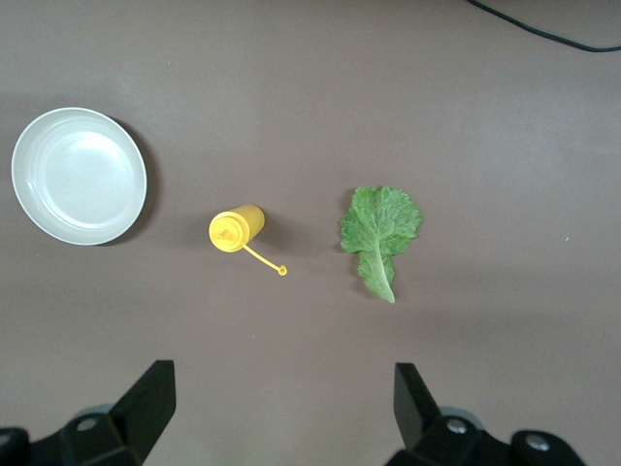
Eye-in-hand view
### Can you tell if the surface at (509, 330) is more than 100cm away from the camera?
no

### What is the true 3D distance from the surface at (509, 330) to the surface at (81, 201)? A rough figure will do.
approx. 70cm

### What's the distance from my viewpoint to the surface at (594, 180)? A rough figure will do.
approx. 56cm

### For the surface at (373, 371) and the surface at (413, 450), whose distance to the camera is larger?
the surface at (373, 371)

